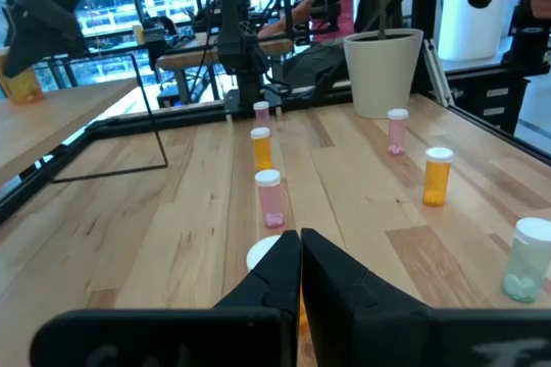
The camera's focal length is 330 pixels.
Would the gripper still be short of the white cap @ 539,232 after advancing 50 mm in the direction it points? yes
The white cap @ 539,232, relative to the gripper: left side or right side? right
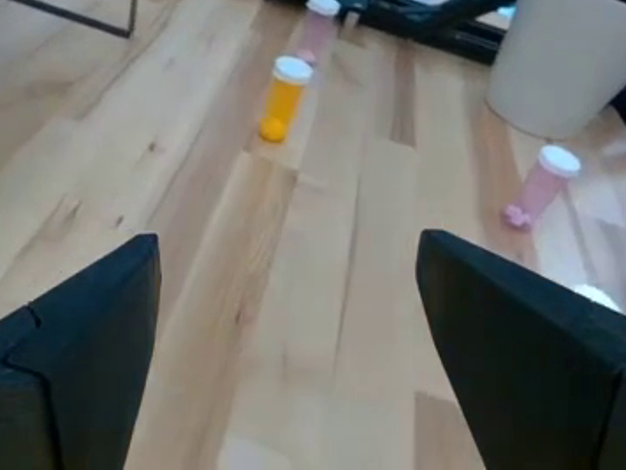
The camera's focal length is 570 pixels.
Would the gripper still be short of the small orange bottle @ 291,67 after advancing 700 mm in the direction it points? no
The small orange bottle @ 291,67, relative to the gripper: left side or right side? right
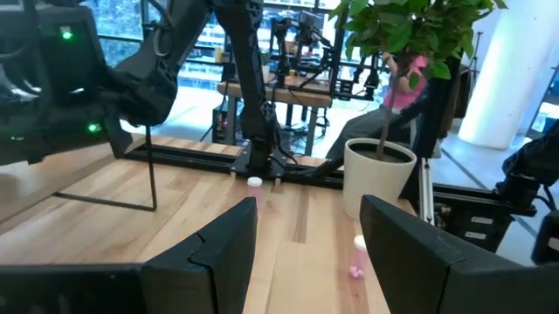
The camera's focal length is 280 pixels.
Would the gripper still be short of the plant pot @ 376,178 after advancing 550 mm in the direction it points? no
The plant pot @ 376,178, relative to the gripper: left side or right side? right
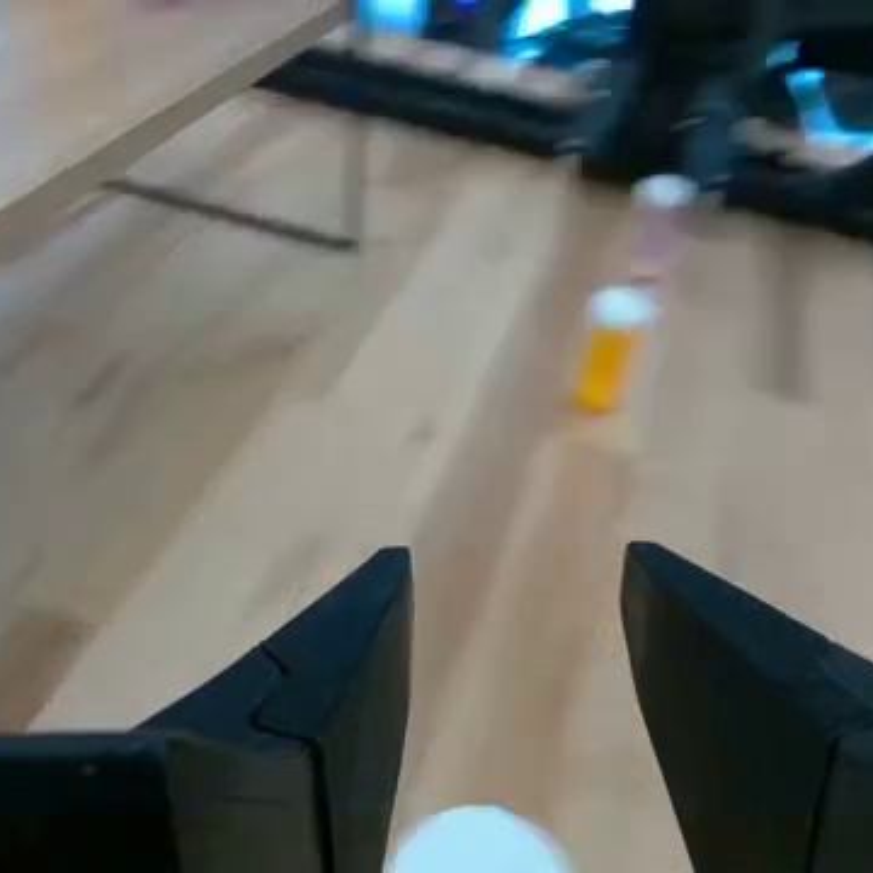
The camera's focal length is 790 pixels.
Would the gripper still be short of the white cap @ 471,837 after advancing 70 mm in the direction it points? no
